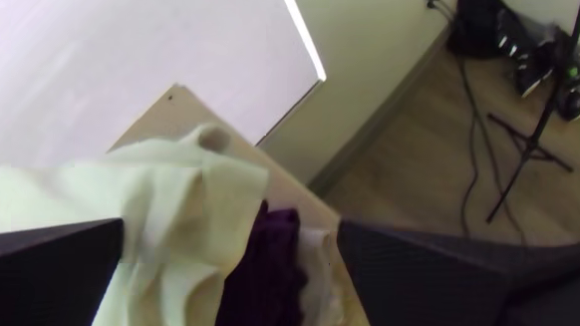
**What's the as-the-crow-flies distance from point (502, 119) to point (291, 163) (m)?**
0.91

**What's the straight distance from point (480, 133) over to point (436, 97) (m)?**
0.24

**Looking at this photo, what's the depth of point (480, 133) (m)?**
1.21

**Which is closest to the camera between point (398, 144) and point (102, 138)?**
point (102, 138)

